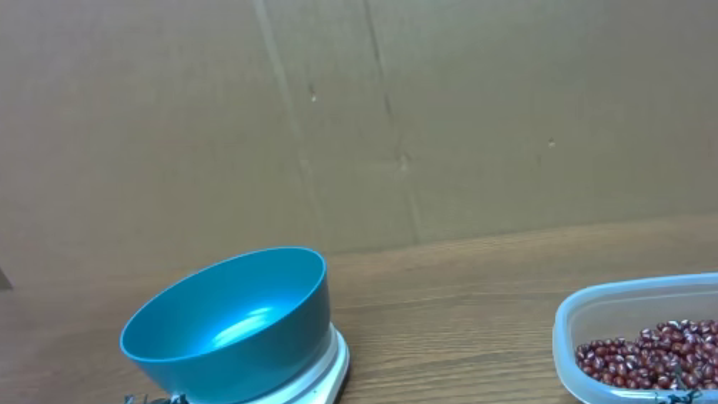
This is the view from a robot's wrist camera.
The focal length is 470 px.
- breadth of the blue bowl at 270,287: 13.8 cm
